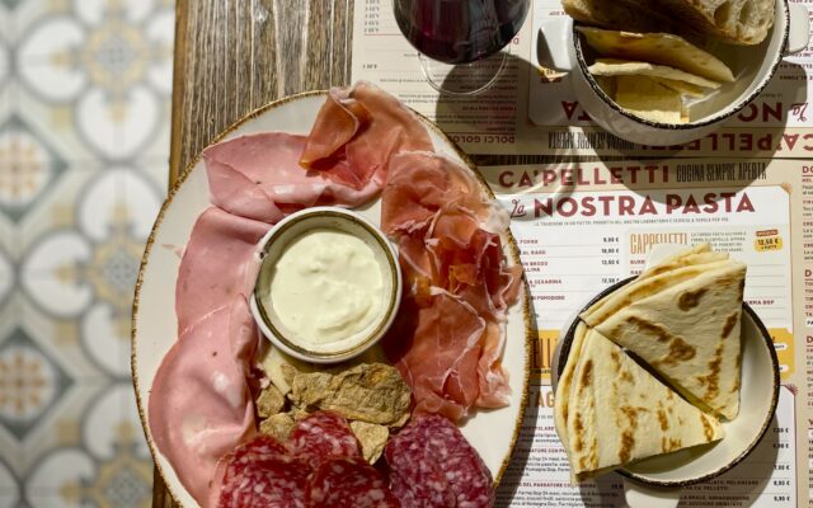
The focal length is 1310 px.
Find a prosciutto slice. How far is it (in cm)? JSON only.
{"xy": [460, 274], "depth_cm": 77.9}
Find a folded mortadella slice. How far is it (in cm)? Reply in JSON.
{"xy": [272, 178], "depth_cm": 79.7}
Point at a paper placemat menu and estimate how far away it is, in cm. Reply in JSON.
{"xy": [616, 245], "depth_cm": 80.5}
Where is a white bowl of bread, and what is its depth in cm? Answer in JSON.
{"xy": [666, 375], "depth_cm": 74.5}
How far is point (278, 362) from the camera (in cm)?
78.4
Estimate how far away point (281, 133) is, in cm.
79.5
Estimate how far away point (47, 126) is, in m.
1.000
